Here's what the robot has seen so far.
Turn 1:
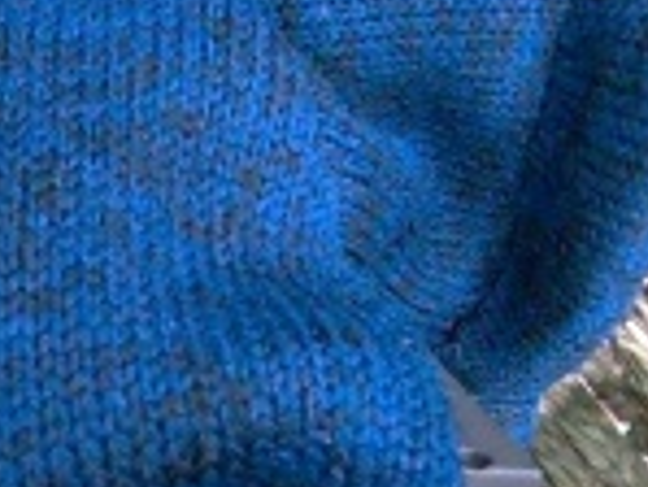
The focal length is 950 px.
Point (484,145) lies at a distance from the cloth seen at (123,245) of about 4.3 cm.
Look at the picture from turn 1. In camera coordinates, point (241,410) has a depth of 7.1 cm.
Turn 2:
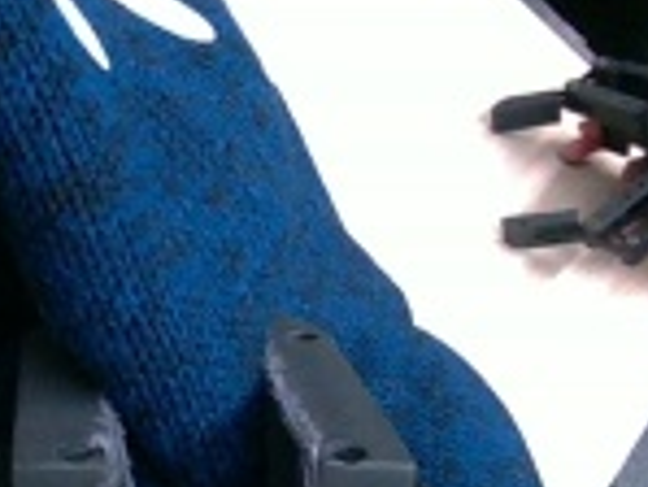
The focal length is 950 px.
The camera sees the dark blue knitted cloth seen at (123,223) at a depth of 8.8 cm.
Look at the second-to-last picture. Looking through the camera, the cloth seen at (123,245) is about 7.8 cm away.
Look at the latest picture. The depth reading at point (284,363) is 9.4 cm.
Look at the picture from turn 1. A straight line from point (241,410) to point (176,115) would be 2.8 cm long.
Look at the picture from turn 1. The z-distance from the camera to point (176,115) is 8.3 cm.
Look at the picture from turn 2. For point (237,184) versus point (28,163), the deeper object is point (237,184).
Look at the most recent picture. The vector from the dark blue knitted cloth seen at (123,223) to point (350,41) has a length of 55.2 cm.
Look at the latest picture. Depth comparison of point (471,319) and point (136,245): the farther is point (471,319).
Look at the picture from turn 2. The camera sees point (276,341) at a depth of 9.9 cm.
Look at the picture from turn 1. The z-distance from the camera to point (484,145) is 10.5 cm.
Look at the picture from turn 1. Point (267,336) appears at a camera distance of 7.5 cm.
